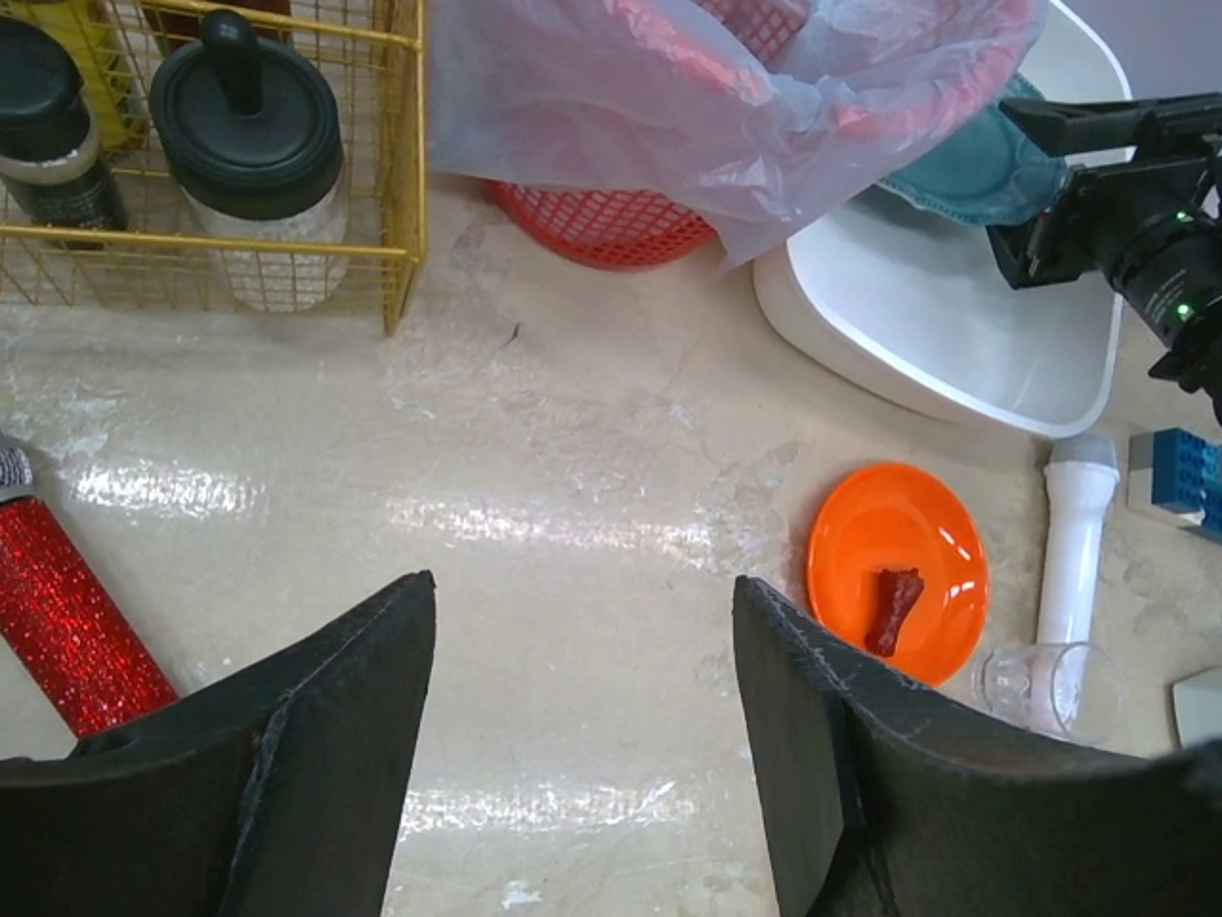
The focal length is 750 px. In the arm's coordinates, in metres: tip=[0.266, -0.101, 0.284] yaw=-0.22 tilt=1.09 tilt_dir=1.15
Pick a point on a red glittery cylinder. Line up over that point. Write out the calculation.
Red glittery cylinder: pixel (62, 621)
Spot straight below the gripper: (422, 609)
Offset right in the picture: about -0.152 m
Offset up in the picture: about -0.007 m
Picture right, in the arm's axes = (cos(yaw), sin(yaw)) = (cos(-0.22), sin(-0.22)) = (0.976, -0.218)
Picture up, in the arm's axes = (-sin(yaw), cos(yaw)) = (0.218, 0.976)
Move = offset right * picture right + offset up * picture up = -0.152 * (0.976, -0.218) + (-0.007) * (0.218, 0.976) = (-0.150, 0.026) m
Goal = tip + move = (0.266, -0.101) + (-0.150, 0.026) = (0.116, -0.075) m
Distance to move = sqrt((-0.150)^2 + 0.026^2) = 0.152 m
Lined up before the move (within 0.02 m)? 0.152 >= 0.02, so no
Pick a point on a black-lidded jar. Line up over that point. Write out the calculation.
Black-lidded jar: pixel (58, 176)
Spot straight below the gripper: (422, 609)
Offset right in the picture: about -0.155 m
Offset up in the picture: about 0.155 m
Picture right, in the arm's axes = (cos(yaw), sin(yaw)) = (cos(-0.22), sin(-0.22)) = (0.976, -0.218)
Picture up, in the arm's axes = (-sin(yaw), cos(yaw)) = (0.218, 0.976)
Move = offset right * picture right + offset up * picture up = -0.155 * (0.976, -0.218) + 0.155 * (0.218, 0.976) = (-0.117, 0.185) m
Goal = tip + move = (0.266, -0.101) + (-0.117, 0.185) = (0.149, 0.084) m
Distance to move = sqrt((-0.117)^2 + 0.185^2) = 0.219 m
Lined up before the move (within 0.02 m)? 0.219 >= 0.02, so no
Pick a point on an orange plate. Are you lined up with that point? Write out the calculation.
Orange plate: pixel (892, 516)
Spot straight below the gripper: (422, 609)
Offset right in the picture: about 0.312 m
Offset up in the picture: about 0.065 m
Picture right, in the arm's axes = (cos(yaw), sin(yaw)) = (cos(-0.22), sin(-0.22)) = (0.976, -0.218)
Picture up, in the arm's axes = (-sin(yaw), cos(yaw)) = (0.218, 0.976)
Move = offset right * picture right + offset up * picture up = 0.312 * (0.976, -0.218) + 0.065 * (0.218, 0.976) = (0.319, -0.005) m
Goal = tip + move = (0.266, -0.101) + (0.319, -0.005) = (0.585, -0.106) m
Distance to move = sqrt(0.319^2 + (-0.005)^2) = 0.319 m
Lined up (within 0.02 m)? 0.319 >= 0.02, so no
